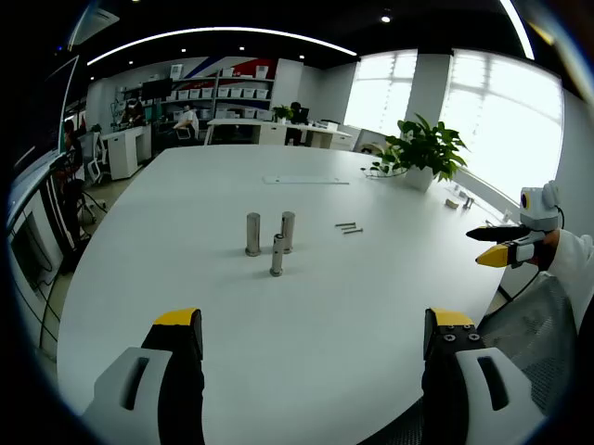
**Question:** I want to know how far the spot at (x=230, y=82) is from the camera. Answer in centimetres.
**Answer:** 377.9 cm

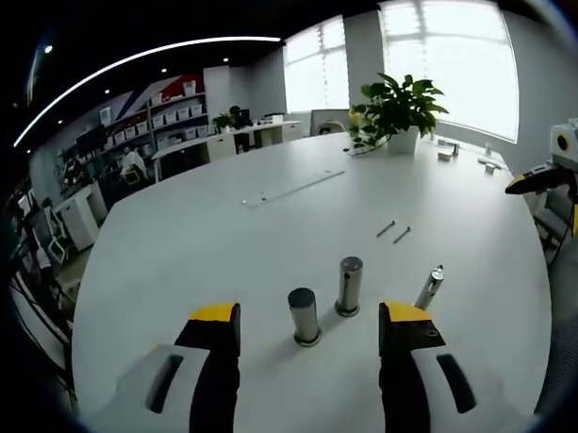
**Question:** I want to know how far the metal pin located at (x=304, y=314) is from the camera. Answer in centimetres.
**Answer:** 13.0 cm

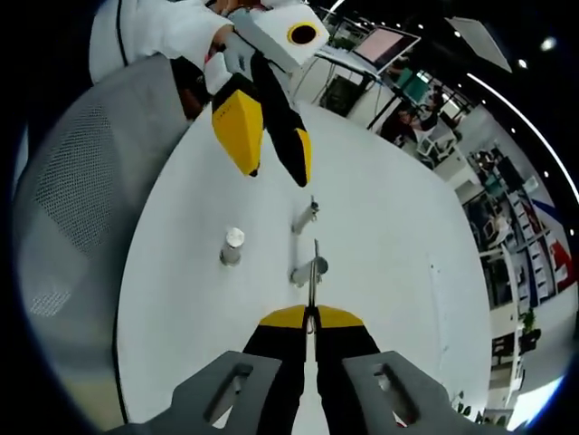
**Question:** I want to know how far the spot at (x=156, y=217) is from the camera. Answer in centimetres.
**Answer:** 20.1 cm

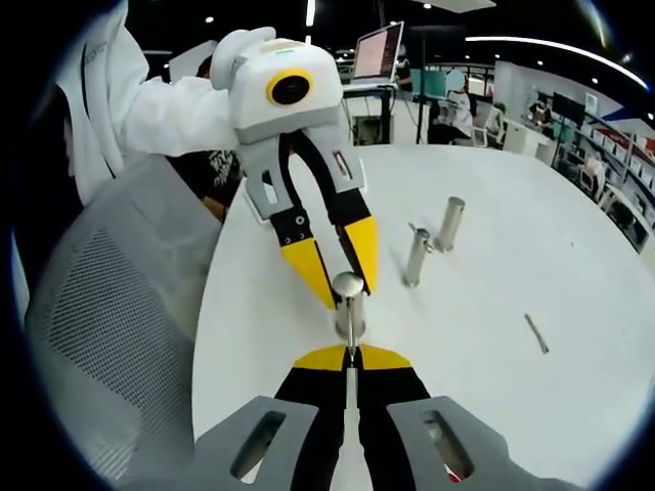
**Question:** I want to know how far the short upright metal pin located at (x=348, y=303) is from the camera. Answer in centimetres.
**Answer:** 13.1 cm

